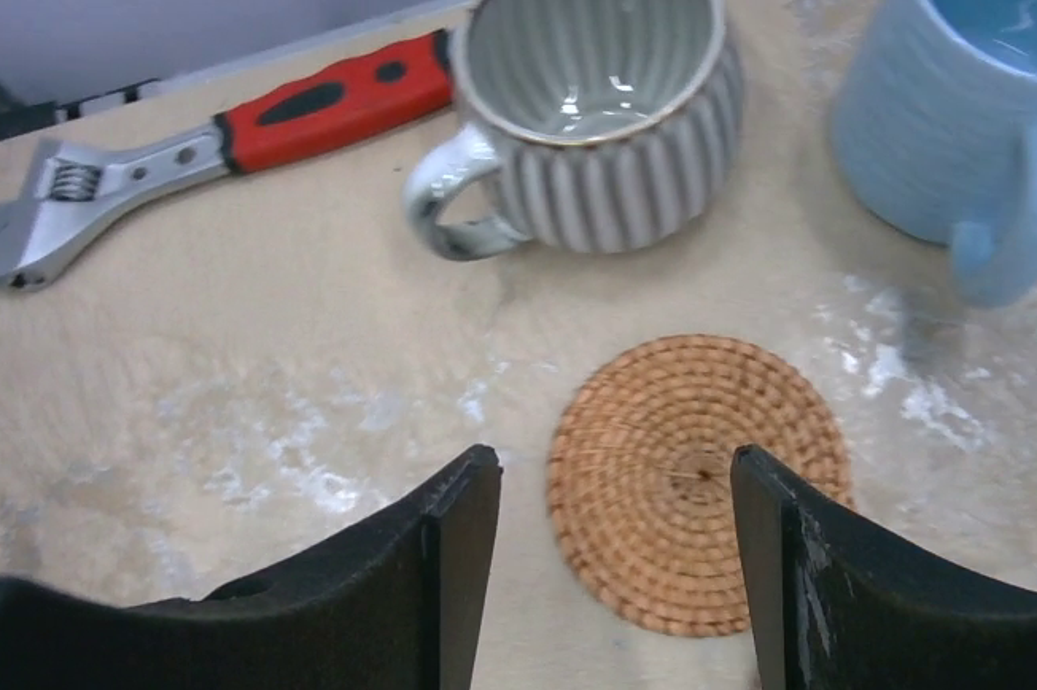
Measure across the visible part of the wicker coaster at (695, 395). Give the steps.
Physical size ≈ 10.8 cm
Opposite edges: (593, 594), (784, 362)
Apparent size = sqrt((784 - 593)^2 + (594 - 362)^2) = 301 px
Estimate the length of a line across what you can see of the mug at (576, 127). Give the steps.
Physical size ≈ 9.2 cm
Opposite edges: (462, 127), (740, 127)
Apparent size = 740 - 462 = 278 px
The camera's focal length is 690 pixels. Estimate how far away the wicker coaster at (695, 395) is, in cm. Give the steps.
Distance = focal length * physical size / apparent size = 690 * 10.8 / 301 = 24.8 cm
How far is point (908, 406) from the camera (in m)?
0.25
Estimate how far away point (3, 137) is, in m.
0.33
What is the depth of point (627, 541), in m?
0.24
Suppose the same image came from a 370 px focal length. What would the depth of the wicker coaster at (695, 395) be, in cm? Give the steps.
Distance = focal length * physical size / apparent size = 370 * 10.8 / 301 = 13.3 cm
